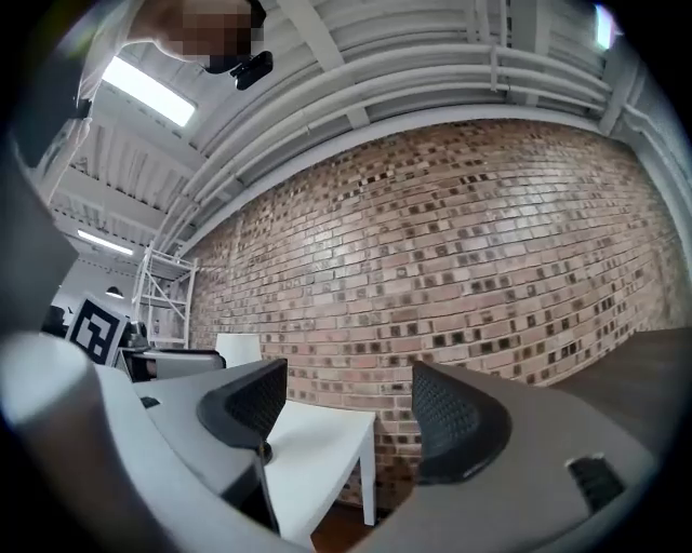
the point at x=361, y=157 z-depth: 96.9 cm.
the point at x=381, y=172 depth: 87.4 cm.
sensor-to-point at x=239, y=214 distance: 140.8 cm.
